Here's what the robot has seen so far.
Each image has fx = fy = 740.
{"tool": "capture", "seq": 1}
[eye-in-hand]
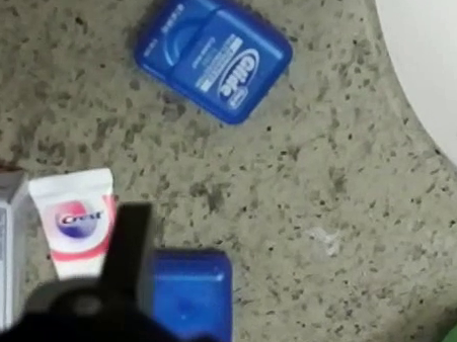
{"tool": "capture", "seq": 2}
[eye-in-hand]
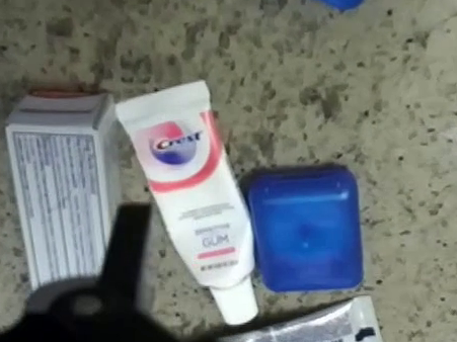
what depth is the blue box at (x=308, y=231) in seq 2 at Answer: 28.6 centimeters
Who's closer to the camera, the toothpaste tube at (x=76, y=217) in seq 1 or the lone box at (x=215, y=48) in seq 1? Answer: the lone box
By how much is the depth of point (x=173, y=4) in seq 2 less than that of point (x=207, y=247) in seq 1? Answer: 7.6 centimeters
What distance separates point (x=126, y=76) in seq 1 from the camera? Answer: 29.9 centimeters
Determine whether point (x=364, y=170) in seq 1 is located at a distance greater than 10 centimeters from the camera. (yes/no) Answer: yes
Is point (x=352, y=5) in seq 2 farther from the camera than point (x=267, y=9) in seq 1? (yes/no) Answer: no
